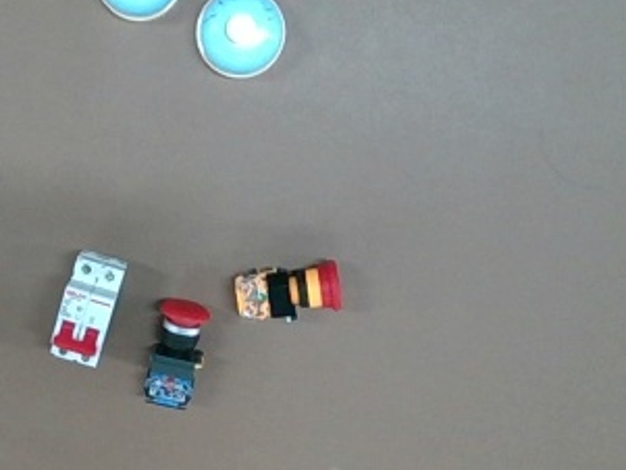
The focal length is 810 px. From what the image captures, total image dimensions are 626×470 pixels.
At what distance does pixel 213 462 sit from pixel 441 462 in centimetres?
18.2

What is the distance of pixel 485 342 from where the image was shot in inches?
25.38

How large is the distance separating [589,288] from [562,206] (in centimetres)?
6.7

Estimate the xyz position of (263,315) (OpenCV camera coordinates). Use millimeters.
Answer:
(-38, 59, 595)

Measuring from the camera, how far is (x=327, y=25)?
596mm

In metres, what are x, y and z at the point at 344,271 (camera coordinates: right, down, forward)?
(0.022, 0.028, 0.624)

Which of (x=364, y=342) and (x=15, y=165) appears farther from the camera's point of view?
(x=364, y=342)

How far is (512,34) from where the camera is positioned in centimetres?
61.0

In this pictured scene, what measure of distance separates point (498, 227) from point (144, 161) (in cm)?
27.0

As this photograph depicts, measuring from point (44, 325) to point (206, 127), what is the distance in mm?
199

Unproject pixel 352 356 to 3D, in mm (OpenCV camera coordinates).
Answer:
(29, 95, 635)

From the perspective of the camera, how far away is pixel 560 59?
0.617m

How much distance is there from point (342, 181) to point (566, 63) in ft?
0.595

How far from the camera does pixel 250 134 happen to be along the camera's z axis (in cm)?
60.1

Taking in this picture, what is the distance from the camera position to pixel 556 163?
62.8 centimetres

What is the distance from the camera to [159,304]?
0.613 metres

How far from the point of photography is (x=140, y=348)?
0.616 meters

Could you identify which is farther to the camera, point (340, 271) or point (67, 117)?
point (340, 271)

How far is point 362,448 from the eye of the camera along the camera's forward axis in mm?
648

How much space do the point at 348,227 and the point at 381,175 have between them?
1.80 inches
